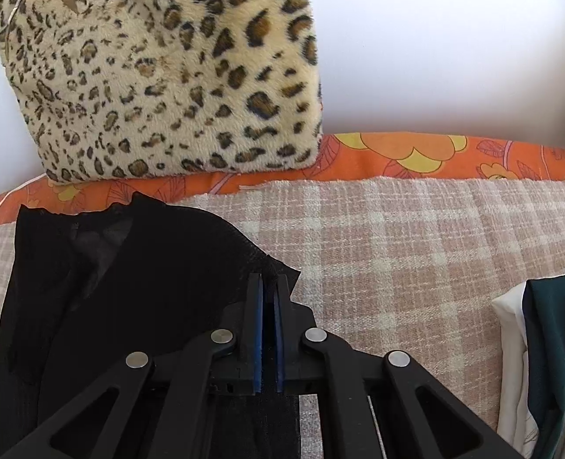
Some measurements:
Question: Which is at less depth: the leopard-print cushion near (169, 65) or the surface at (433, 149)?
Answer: The leopard-print cushion near (169, 65)

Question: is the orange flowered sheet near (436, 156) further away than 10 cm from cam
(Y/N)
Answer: Y

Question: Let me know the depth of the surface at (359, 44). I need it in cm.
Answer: 24.5 cm

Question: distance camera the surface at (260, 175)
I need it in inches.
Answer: 9.7 in

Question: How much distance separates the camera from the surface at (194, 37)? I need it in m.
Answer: 0.164 m

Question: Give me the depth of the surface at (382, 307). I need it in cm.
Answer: 17.0 cm

